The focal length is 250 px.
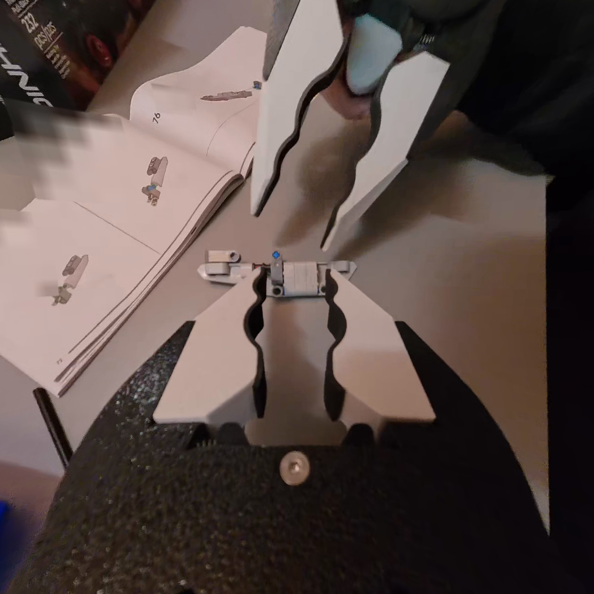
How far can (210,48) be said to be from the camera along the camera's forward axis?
275mm

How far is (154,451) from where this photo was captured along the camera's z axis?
0.056 metres

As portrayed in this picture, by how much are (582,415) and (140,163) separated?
34.1 centimetres

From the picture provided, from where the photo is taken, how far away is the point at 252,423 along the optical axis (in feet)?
0.484

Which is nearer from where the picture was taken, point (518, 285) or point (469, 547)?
point (469, 547)

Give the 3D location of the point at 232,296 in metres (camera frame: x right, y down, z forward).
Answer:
(-0.028, 0.000, 0.108)

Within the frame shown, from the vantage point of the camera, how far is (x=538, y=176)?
22.2 centimetres

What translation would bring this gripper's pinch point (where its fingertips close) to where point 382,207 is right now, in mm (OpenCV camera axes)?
(71, -60, 54)

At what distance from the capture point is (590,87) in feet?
0.553

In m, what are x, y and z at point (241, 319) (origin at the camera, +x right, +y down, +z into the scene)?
(-0.021, 0.009, 0.095)

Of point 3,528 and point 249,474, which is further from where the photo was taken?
point 3,528

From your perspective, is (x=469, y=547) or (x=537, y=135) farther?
(x=537, y=135)

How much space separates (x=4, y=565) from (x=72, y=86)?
1.117 ft

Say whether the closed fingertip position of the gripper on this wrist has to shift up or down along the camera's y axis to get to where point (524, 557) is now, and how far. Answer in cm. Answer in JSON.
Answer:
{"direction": "down", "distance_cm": 5.8}

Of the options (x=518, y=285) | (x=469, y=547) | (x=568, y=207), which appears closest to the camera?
(x=469, y=547)

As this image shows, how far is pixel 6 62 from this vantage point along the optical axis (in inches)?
7.43

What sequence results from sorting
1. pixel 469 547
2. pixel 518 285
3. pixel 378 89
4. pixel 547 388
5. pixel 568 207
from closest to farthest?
pixel 469 547, pixel 378 89, pixel 547 388, pixel 518 285, pixel 568 207

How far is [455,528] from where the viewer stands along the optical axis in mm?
42

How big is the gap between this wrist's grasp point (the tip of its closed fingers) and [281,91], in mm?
92

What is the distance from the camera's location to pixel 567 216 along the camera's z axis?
0.205m

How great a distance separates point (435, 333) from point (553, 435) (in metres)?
0.088

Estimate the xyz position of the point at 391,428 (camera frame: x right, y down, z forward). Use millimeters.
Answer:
(24, 33, 62)

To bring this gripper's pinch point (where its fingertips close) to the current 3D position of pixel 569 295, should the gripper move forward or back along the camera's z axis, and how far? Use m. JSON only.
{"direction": "forward", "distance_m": 0.021}

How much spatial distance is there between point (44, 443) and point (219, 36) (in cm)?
40.8

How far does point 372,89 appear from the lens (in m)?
0.148

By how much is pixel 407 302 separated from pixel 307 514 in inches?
6.21

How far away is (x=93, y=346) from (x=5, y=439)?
0.063 meters
